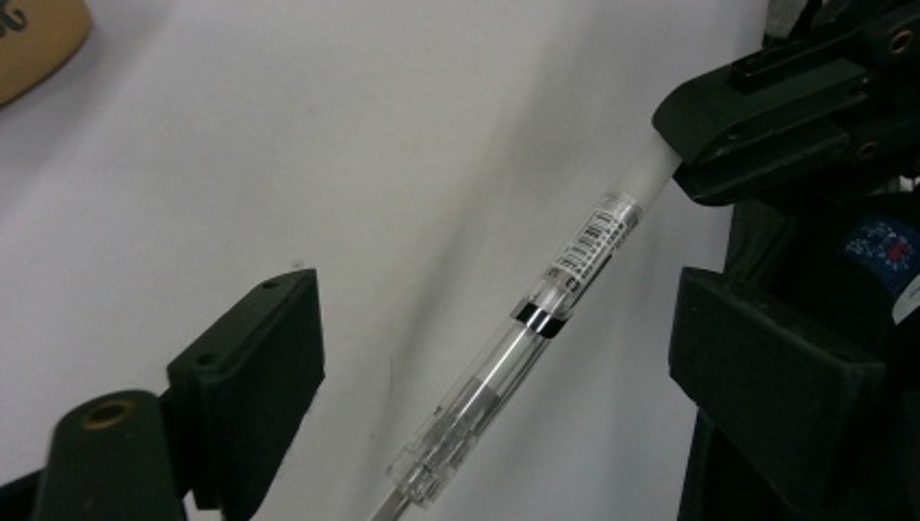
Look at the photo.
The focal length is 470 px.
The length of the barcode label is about 1.8 centimeters.
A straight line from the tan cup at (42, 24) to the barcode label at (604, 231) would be 20.5 centimeters long.
